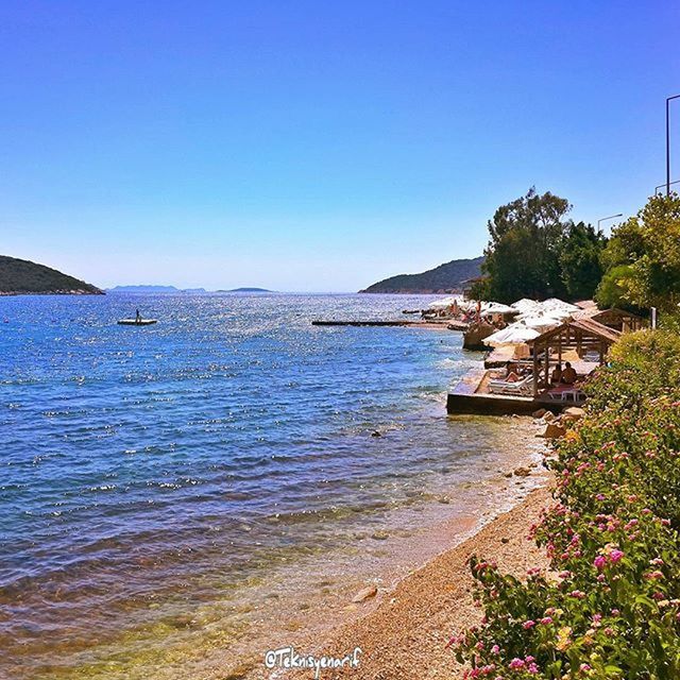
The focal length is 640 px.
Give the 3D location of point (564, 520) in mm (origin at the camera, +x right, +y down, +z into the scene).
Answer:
(1737, 1392, 4961)

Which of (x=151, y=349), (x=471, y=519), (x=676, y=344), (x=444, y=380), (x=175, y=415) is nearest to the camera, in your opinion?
(x=471, y=519)

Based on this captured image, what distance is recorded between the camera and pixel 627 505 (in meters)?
4.63

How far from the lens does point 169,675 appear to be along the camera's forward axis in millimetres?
7129

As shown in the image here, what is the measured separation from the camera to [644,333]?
17578 mm

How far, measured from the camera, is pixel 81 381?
32625 millimetres

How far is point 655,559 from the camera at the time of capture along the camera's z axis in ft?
11.8

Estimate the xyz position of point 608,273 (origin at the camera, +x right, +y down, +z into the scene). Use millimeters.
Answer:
(14993, -3711, 35875)

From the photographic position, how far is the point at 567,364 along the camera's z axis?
2241 cm

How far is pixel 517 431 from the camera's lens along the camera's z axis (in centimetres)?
1877

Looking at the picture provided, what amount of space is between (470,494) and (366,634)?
6.54 metres

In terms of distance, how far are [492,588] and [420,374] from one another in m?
28.6

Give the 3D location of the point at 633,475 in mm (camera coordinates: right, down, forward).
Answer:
(2562, 1181, 5598)

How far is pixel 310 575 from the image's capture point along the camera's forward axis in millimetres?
9625

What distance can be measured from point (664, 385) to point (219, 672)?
825 centimetres

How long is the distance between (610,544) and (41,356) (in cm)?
4905

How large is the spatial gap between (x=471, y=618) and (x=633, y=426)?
294 centimetres

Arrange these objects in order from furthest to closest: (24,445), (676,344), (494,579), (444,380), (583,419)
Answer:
(444,380)
(24,445)
(676,344)
(583,419)
(494,579)

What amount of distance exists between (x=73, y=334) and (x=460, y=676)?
2805 inches

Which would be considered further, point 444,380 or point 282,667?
point 444,380

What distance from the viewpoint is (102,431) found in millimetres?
20281

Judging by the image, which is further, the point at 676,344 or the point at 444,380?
the point at 444,380
